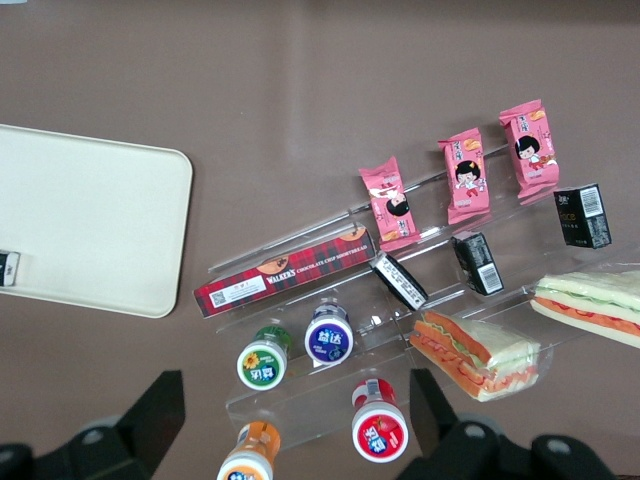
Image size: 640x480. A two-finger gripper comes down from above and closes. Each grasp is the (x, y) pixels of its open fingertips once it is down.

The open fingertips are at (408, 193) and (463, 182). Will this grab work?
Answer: No

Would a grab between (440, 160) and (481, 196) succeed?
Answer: No

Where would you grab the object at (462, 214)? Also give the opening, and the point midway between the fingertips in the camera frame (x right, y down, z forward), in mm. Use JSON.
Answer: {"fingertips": [[434, 180], [486, 173]], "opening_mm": 73, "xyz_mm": [193, -90, 544]}

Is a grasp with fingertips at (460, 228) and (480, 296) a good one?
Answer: No

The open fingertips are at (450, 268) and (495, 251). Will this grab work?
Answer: Yes

